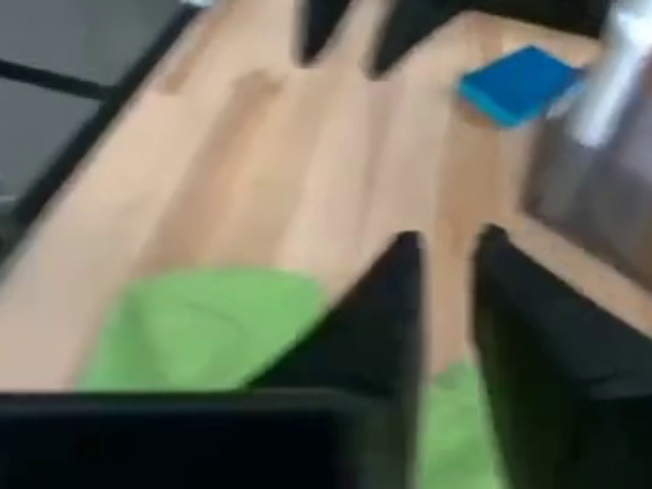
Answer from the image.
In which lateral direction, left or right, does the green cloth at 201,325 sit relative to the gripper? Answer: left
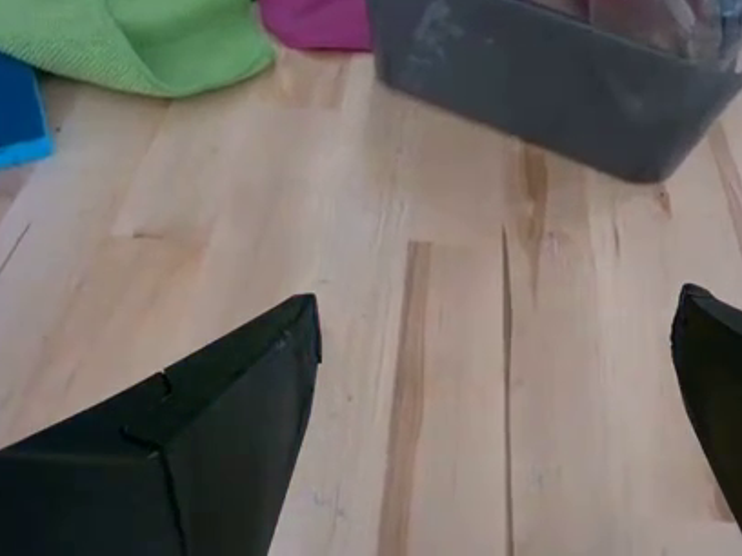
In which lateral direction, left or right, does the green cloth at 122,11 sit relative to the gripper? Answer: left
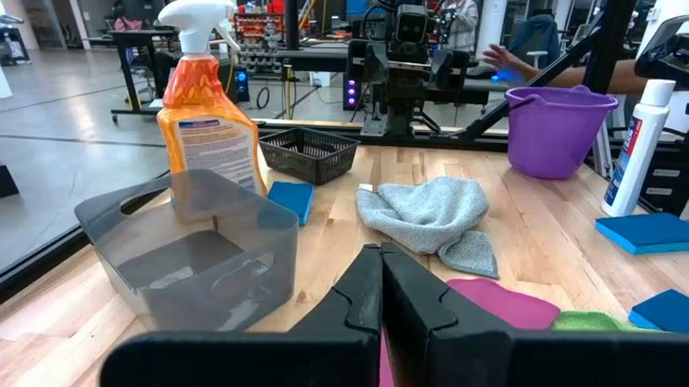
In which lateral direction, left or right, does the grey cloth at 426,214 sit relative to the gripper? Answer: right
